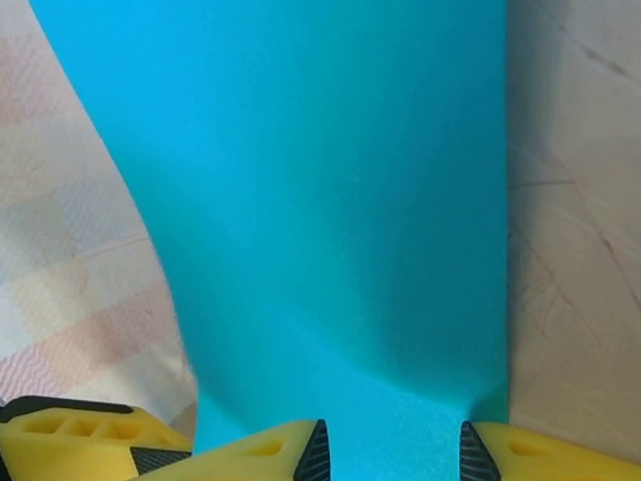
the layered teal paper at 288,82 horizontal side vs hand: left
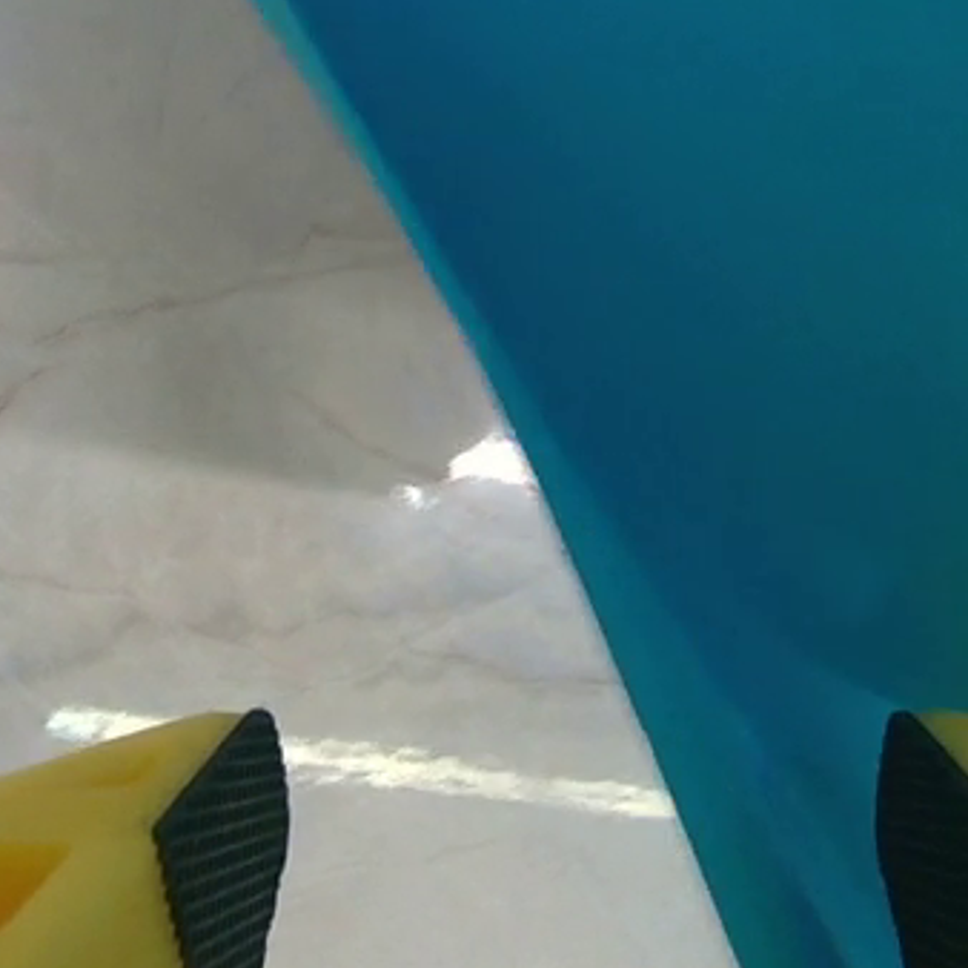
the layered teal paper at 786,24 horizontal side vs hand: right
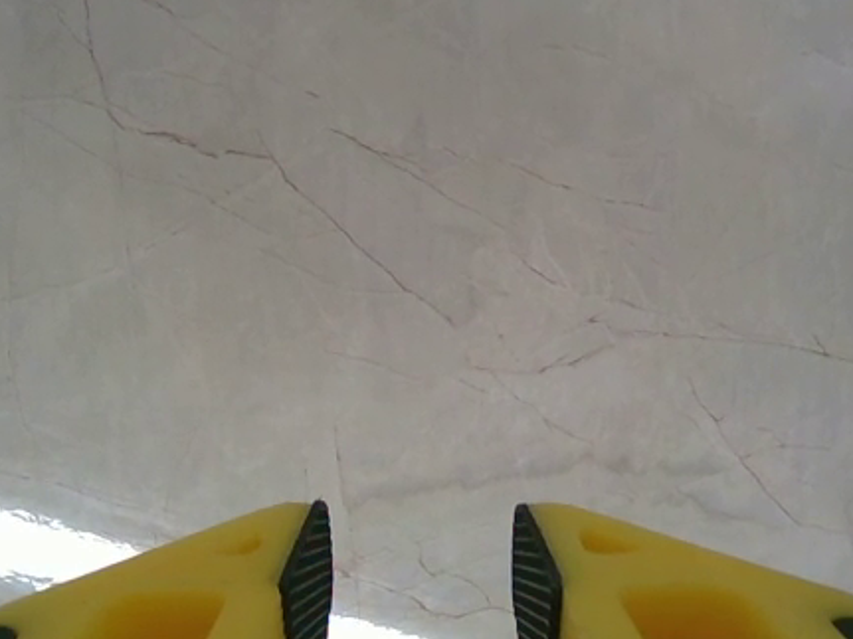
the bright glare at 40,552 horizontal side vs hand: left
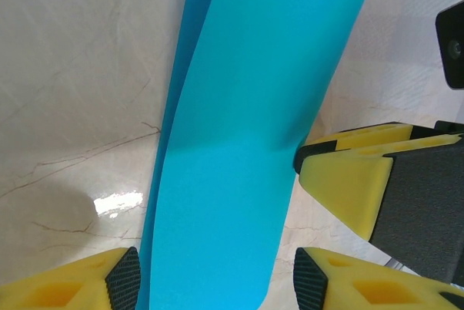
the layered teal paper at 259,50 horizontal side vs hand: right
